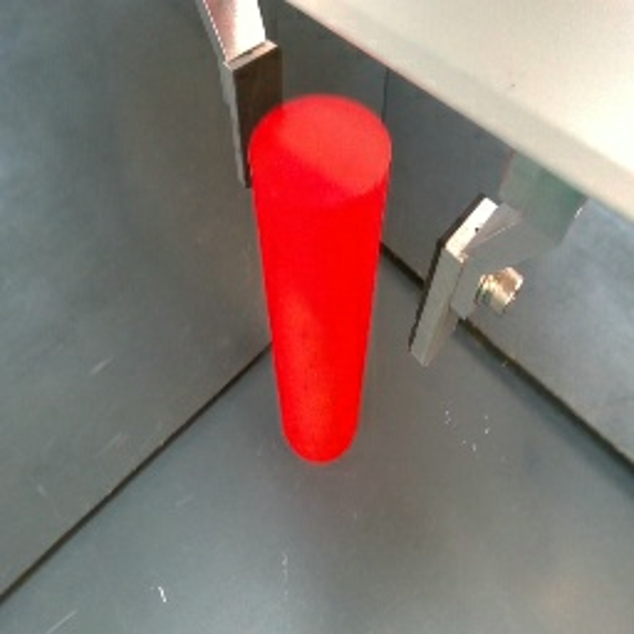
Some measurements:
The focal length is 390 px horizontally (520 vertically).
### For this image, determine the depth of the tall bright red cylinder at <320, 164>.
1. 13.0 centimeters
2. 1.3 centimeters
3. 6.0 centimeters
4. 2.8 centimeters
1. 13.0 centimeters

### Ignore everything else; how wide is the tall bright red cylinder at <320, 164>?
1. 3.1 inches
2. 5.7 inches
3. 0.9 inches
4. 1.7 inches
4. 1.7 inches

